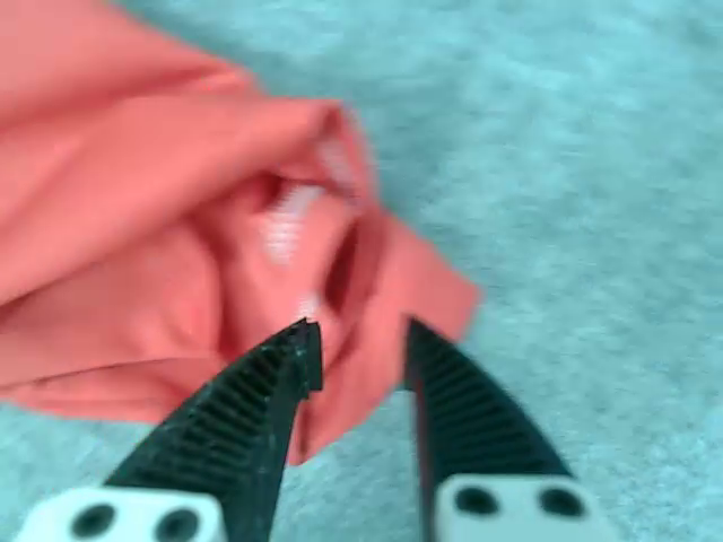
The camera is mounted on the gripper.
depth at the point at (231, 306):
178 millimetres
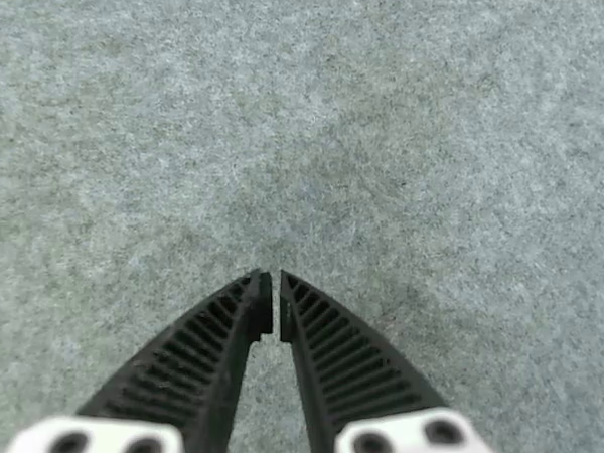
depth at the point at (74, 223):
182 millimetres
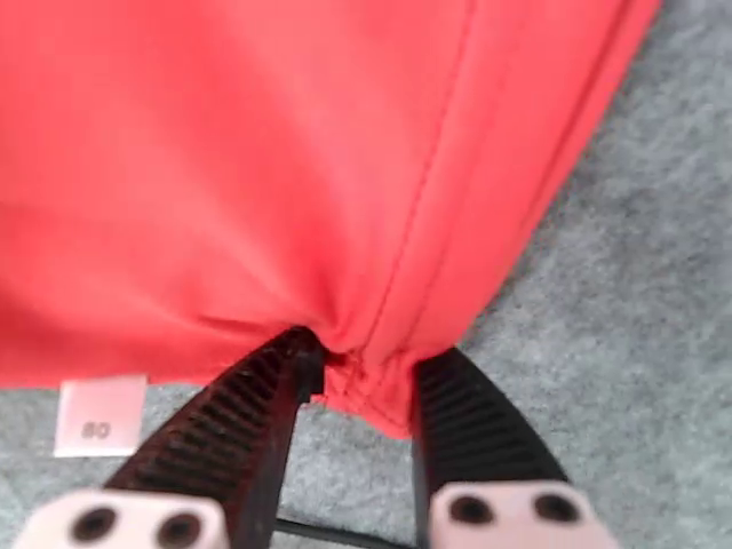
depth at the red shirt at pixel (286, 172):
102 millimetres
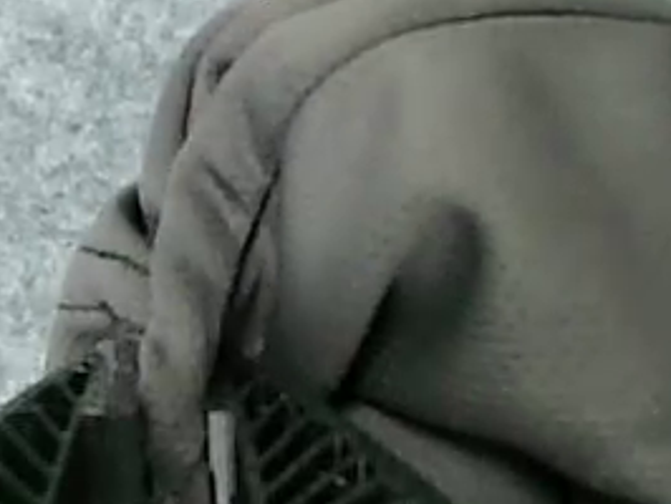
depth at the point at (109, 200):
138 millimetres
